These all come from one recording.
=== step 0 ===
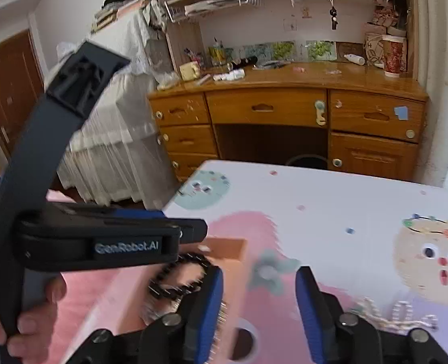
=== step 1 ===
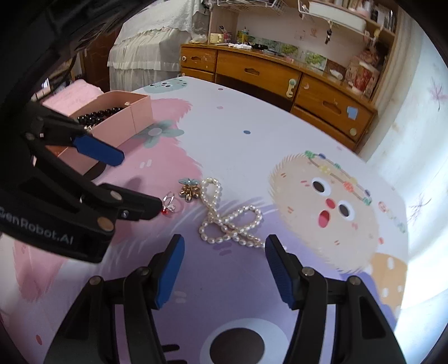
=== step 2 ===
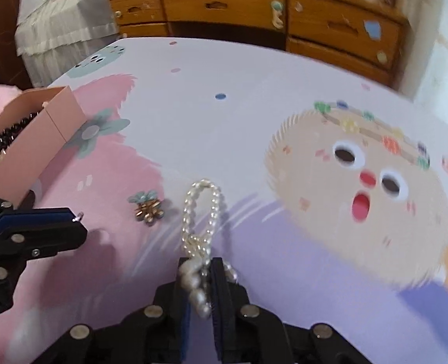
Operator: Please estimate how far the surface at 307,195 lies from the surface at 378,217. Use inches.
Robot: 2.2 in
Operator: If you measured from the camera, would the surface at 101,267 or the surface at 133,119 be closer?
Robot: The nearer one is the surface at 101,267.
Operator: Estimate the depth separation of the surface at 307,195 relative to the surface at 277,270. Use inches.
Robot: Something like 1.1 in.
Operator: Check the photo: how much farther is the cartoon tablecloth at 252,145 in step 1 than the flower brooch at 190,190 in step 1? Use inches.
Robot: Something like 2.4 in.
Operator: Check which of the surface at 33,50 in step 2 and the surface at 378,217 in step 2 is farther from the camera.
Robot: the surface at 33,50 in step 2
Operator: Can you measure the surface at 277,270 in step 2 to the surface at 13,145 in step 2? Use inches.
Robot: Roughly 9.1 in in a straight line.
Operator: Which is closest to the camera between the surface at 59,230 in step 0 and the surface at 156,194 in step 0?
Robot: It's the surface at 59,230 in step 0.
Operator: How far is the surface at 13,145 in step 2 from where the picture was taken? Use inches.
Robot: It's 5.8 in away.
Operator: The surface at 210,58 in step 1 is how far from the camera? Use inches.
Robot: It's 30.2 in away.
